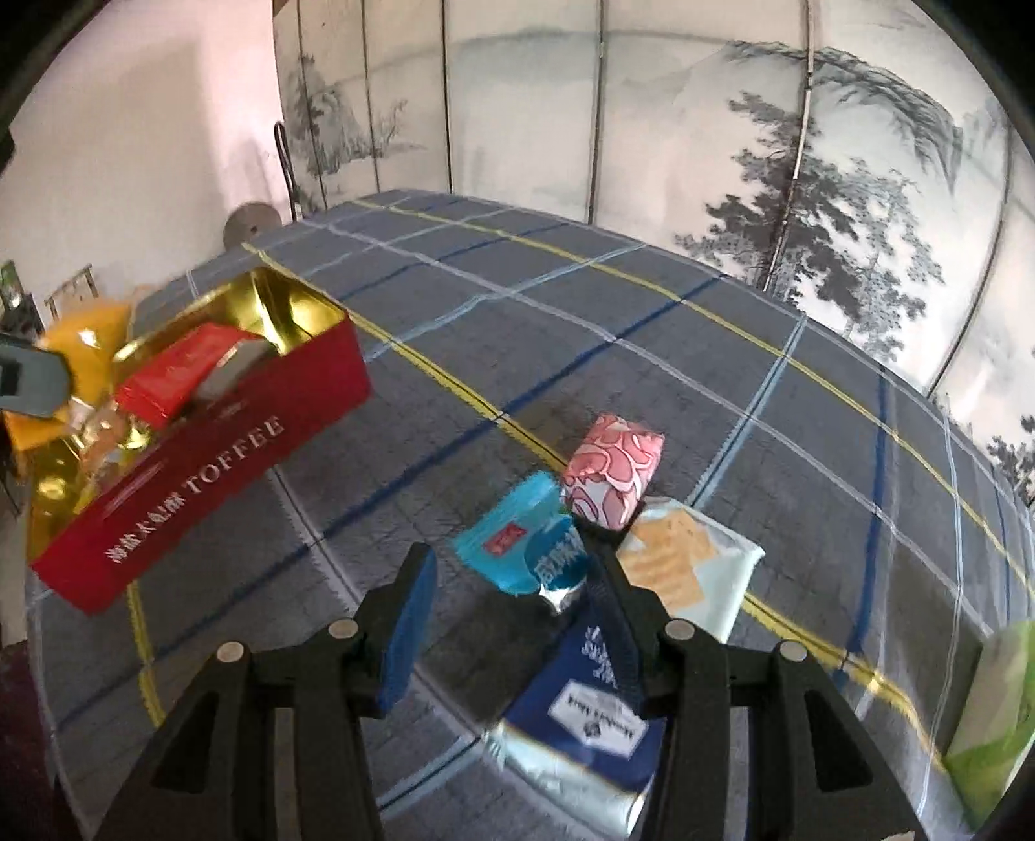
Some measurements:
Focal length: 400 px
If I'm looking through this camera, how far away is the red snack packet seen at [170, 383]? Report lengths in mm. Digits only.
175
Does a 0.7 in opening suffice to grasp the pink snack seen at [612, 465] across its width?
No
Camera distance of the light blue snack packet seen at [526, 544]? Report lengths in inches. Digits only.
4.8
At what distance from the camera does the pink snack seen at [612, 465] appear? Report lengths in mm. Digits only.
152
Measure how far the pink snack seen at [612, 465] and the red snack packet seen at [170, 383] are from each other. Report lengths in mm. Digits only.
254
